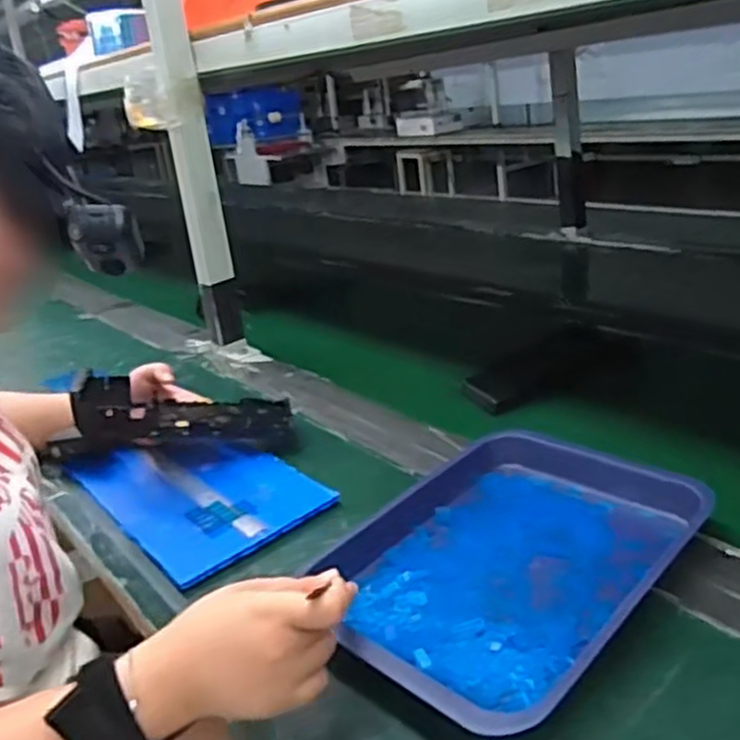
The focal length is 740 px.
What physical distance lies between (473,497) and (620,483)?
0.132 metres

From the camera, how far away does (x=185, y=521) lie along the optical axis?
0.715 meters

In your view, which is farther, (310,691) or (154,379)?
(154,379)

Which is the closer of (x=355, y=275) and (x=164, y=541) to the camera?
(x=164, y=541)

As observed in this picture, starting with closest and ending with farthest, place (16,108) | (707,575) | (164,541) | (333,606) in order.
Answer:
(333,606) → (707,575) → (16,108) → (164,541)

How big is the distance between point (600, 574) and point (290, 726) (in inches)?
9.29

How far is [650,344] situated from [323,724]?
638 mm

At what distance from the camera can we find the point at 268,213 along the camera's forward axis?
276.1 cm

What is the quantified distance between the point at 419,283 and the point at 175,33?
87.5 centimetres

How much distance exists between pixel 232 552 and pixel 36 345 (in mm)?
910

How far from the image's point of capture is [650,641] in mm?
487

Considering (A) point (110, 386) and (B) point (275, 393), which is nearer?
(A) point (110, 386)

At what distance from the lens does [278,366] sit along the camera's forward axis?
107.0 cm

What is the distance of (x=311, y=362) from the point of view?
4.106 feet

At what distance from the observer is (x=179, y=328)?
51.70 inches

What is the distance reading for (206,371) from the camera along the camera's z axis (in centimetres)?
108.2

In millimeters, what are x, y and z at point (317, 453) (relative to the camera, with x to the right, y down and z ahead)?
(-54, 86, 800)

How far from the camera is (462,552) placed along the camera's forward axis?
1.978 feet

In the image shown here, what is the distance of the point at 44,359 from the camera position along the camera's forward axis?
1.310 meters

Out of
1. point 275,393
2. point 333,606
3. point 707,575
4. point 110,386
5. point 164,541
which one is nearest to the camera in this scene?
point 333,606

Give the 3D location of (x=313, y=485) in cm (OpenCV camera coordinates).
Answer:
(-5.2, 10.6, 71.0)

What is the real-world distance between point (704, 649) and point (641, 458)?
1.527 feet

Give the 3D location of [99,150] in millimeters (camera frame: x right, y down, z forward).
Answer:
(-589, -480, 1608)
